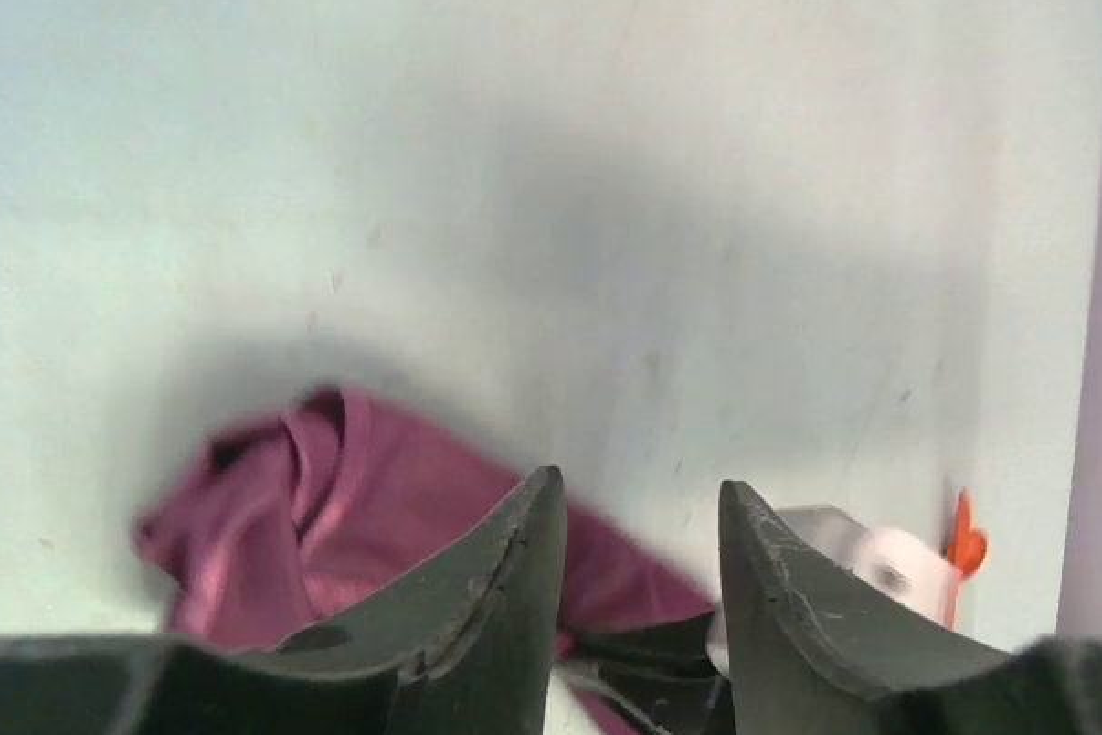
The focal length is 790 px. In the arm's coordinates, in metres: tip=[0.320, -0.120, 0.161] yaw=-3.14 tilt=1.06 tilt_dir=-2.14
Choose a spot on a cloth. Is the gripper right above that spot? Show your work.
Cloth: at (331, 490)
Where the gripper would land: (340, 440)
Error right in the picture ≈ -0.002 m
Error up in the picture ≈ -0.016 m
Picture right, in the arm's axes = (cos(yaw), sin(yaw)) = (cos(-3.14), sin(-3.14)) = (-1.000, -0.002)
Picture up, in the arm's axes = (-sin(yaw), cos(yaw)) = (0.002, -1.000)
Move = error right × picture right + error up × picture up = -0.002 × (-1.000, -0.002) + (-0.016) × (0.002, -1.000) = (0.002, 0.016) m
Goal = tip + move = (0.320, -0.120) + (0.002, 0.016) = (0.322, -0.104) m
Distance to move = √(0.002² + 0.016²) = 0.016 m
Lined up (within 0.02 m)? 0.016 < 0.02, so yes
